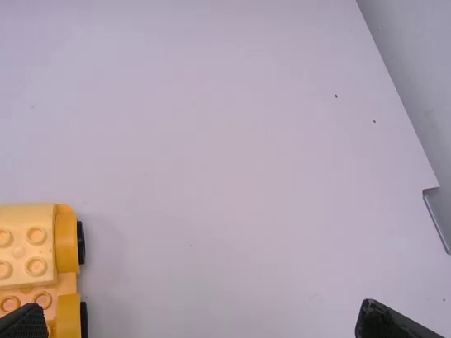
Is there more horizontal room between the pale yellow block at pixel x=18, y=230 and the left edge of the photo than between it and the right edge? no
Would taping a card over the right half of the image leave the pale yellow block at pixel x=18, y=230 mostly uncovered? yes
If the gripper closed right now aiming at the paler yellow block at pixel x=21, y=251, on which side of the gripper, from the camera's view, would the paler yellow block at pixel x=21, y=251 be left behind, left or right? left
